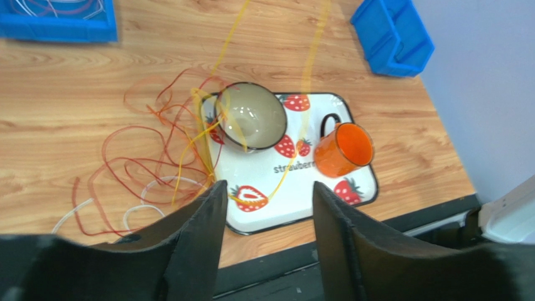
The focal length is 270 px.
If the goal is to get the orange mug farther from the photo's vertical midline, should I tap its right or left side?
Answer: left
Gust hitting the orange mug on its centre-facing side: would it move right or left in the photo?
Answer: right
